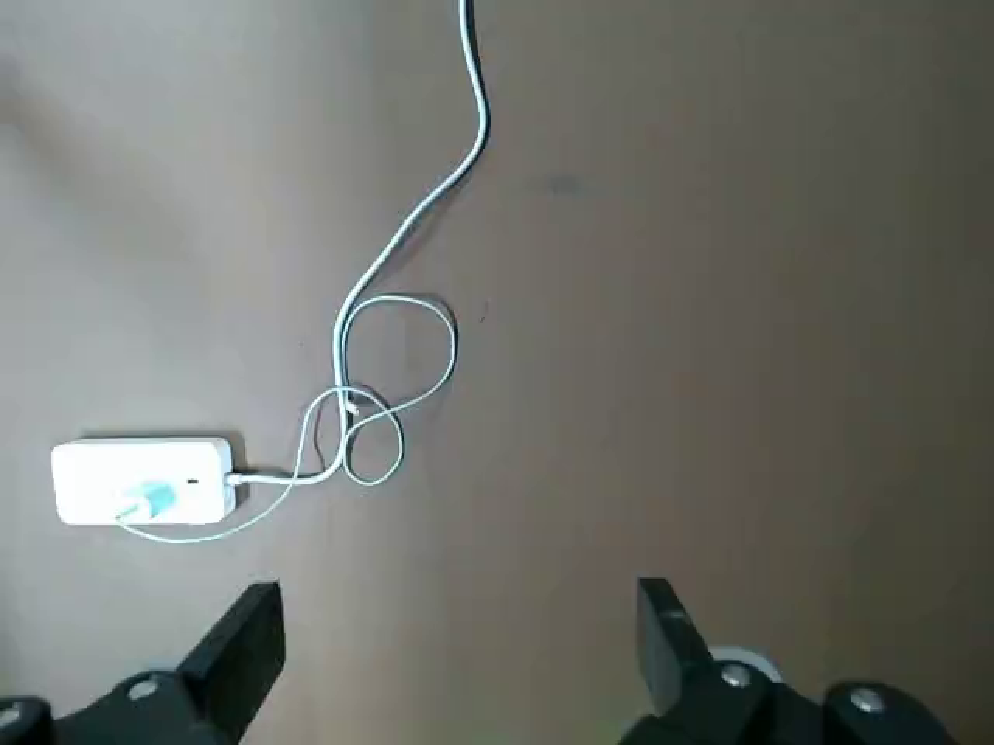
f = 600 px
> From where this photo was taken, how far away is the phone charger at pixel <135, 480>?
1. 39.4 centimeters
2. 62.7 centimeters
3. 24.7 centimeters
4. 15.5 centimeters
2. 62.7 centimeters
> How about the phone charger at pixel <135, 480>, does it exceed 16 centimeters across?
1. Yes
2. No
2. No
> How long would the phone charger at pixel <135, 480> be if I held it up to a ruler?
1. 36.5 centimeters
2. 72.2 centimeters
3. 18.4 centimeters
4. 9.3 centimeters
3. 18.4 centimeters
